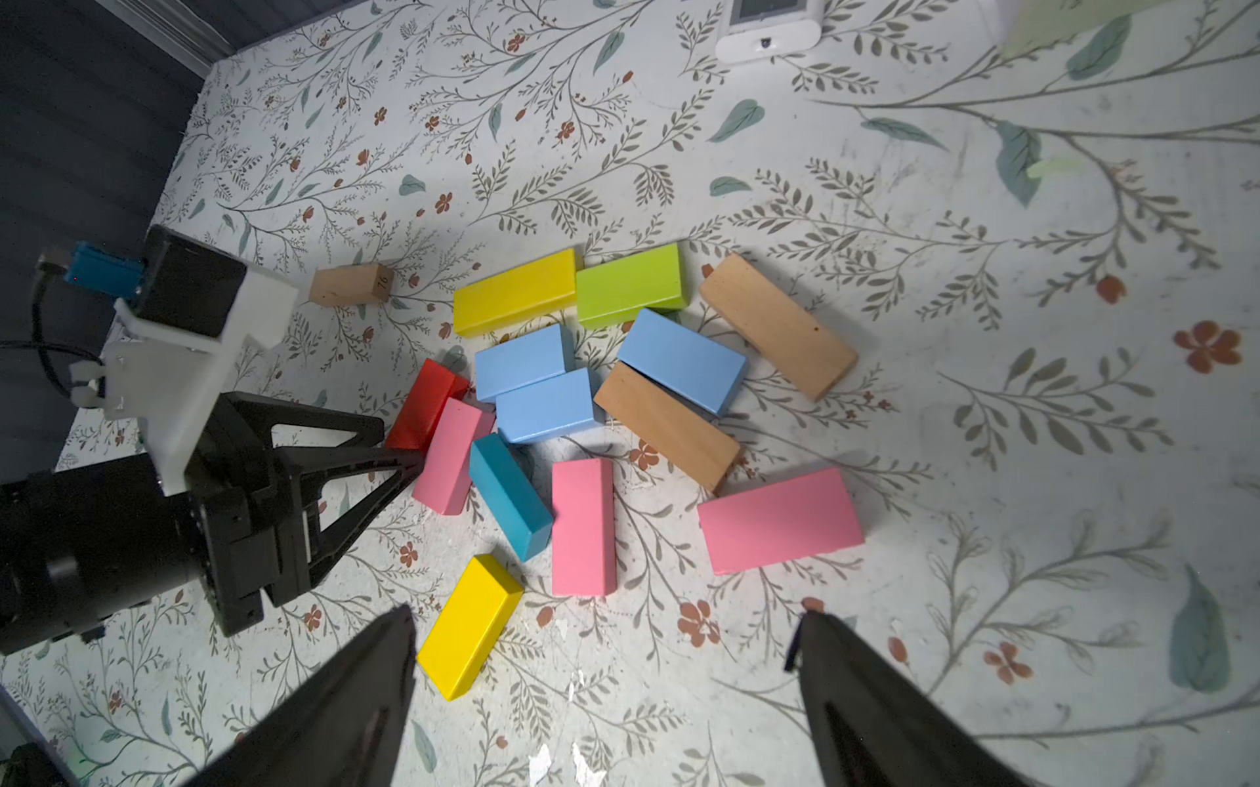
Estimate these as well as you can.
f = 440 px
How far off is the green block at column 636, row 282 from whoever took this picture?
Answer:
I'd say 9.4 in.
How far is it from the yellow block at column 470, row 624 over to the pink block at column 789, row 520?
Answer:
~6.6 in
Tell me if the green block at column 636, row 282 is wider than 2 in. Answer yes or no.
Answer:
No
Estimate the actual length of the pink block at column 789, row 520.
Answer:
I'd put the pink block at column 789, row 520 at 2.4 in.
Length of the green block at column 636, row 282 (longest side)?
Answer:
About 2.4 in.
Could you tell me how far apart the red block at column 440, row 386 and the green block at column 636, row 282 really are?
Answer:
They're about 5.4 in apart.
Width of the yellow block at column 470, row 624 please.
Answer:
Close to 1.3 in.
Which is nearer to the camera, would you say: the pink block at column 789, row 520 or the red block at column 440, row 386?
Answer:
I'd say the pink block.
